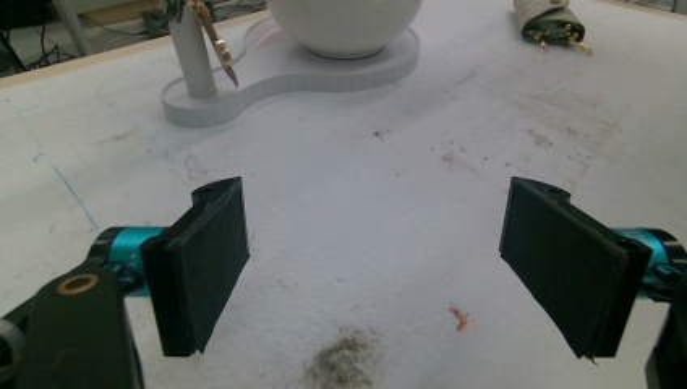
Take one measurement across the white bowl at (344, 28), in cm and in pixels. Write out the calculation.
True size ≈ 9.9 cm
Edges: (282, 29), (404, 29)
Size in the image = 404 − 282 = 122 px
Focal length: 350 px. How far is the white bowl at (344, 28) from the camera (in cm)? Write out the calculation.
Distance from the camera = focal length × true size ÷ size in the image = 350 × 9.9 ÷ 122 = 28.4 cm
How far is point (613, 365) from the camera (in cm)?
14.0
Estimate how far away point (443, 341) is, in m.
0.145
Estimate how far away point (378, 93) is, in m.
0.295
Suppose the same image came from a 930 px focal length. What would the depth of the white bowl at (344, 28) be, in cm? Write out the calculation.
Distance from the camera = focal length × true size ÷ size in the image = 930 × 9.9 ÷ 122 = 75.5 cm
